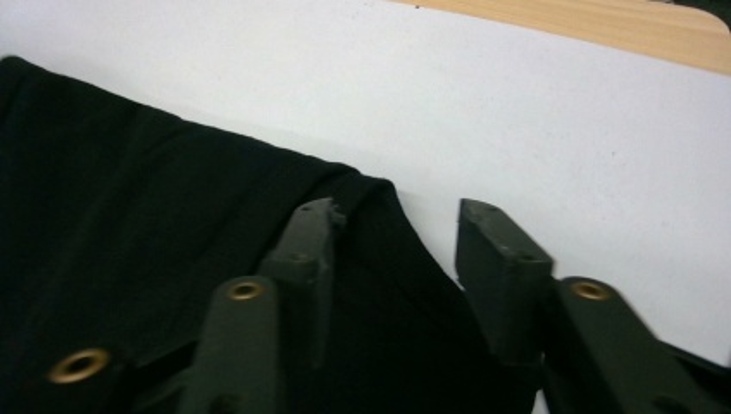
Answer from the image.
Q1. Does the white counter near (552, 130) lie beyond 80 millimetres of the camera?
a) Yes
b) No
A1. a)

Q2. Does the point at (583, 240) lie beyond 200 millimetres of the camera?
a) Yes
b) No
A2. b)

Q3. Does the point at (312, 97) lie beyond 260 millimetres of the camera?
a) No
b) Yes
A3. a)

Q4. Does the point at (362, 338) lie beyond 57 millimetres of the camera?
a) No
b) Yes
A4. b)

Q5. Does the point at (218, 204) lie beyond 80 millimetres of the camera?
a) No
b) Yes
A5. b)

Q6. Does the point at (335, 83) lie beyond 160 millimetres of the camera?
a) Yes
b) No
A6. a)

